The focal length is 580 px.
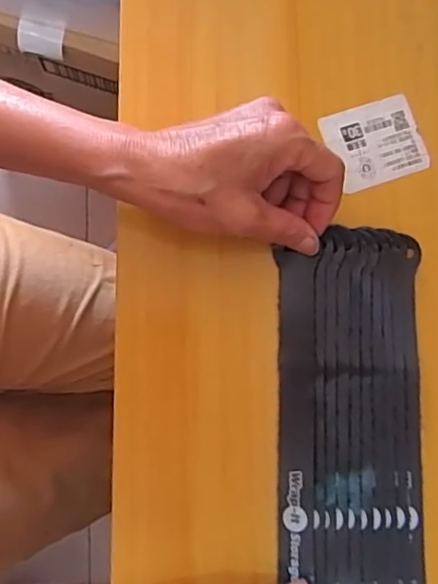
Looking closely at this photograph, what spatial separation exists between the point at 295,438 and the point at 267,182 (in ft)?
0.462

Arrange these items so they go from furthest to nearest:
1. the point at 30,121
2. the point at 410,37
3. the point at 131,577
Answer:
the point at 410,37, the point at 131,577, the point at 30,121

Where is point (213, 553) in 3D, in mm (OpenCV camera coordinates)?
(-3, 137, 317)

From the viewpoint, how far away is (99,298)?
17.39 inches

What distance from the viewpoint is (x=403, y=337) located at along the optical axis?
0.330 meters

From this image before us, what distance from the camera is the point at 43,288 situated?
1.412 ft

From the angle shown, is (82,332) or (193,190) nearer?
(193,190)

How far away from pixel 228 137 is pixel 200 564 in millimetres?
222

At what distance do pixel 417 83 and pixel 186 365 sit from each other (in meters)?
0.226

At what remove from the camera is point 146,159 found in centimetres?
27.1

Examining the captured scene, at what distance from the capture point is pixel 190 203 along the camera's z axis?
0.275 meters

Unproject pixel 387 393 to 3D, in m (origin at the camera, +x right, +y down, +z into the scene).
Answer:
(0.094, 0.056, 0.328)

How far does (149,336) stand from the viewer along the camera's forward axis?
0.319 meters

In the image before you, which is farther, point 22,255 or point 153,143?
point 22,255

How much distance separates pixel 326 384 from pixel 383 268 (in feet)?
0.240

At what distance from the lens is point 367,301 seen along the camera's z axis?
327 mm

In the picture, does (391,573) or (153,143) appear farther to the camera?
(391,573)

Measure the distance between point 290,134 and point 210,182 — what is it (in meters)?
0.045

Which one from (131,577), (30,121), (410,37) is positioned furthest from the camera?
(410,37)

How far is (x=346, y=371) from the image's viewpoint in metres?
0.325

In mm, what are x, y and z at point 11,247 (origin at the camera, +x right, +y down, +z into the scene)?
(-156, -34, 431)

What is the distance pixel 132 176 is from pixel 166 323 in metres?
0.089

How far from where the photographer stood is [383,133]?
0.343 metres
